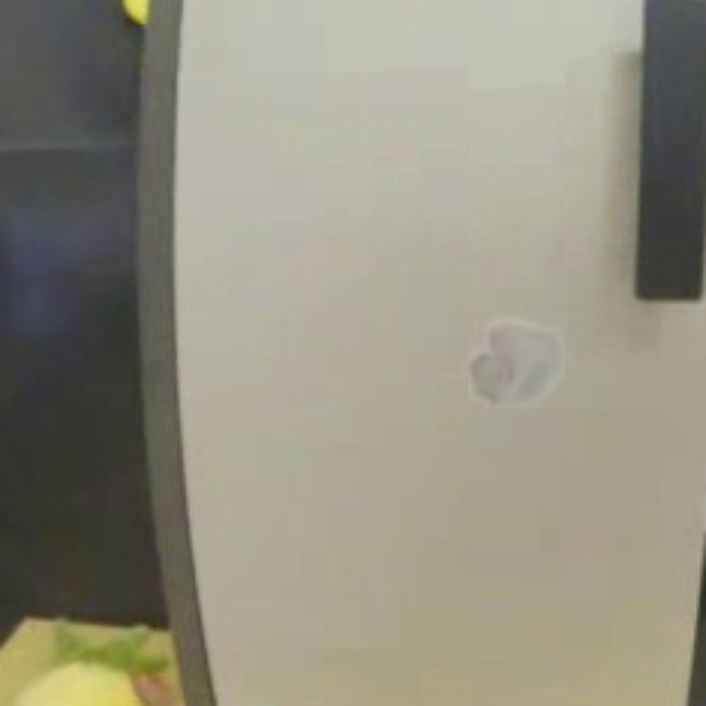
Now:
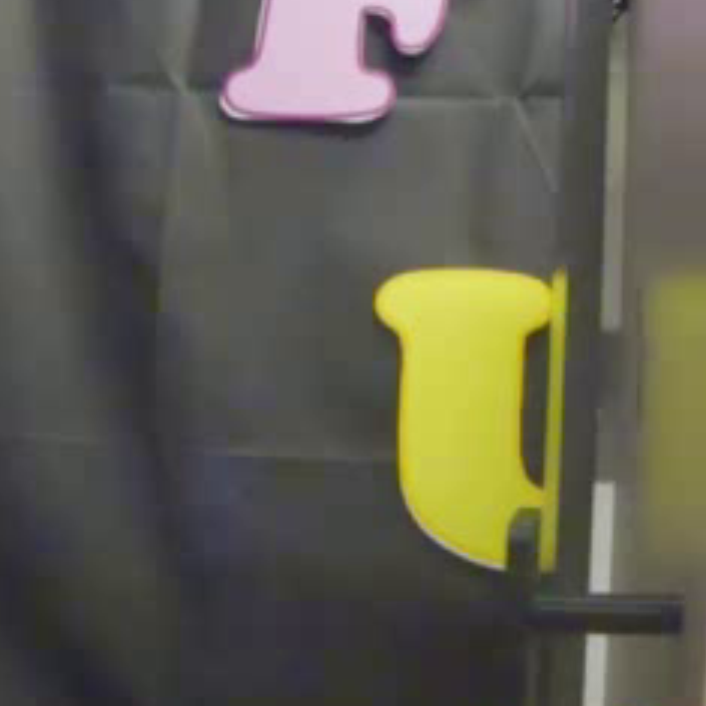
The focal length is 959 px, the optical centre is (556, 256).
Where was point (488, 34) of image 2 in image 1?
out of view
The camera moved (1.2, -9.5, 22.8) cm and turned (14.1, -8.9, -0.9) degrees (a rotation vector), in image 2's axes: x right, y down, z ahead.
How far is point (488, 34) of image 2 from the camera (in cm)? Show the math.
In image 1: out of view, so can't triangulate
Depth by eye ≈ 41.3 cm
